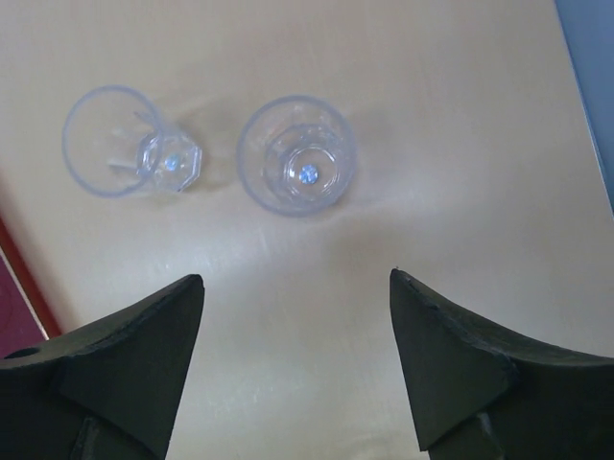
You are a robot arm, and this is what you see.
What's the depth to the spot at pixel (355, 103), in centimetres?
Roughly 26.2 centimetres
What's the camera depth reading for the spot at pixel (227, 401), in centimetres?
Roughly 28.1 centimetres
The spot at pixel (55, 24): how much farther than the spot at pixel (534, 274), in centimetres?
Roughly 4.9 centimetres
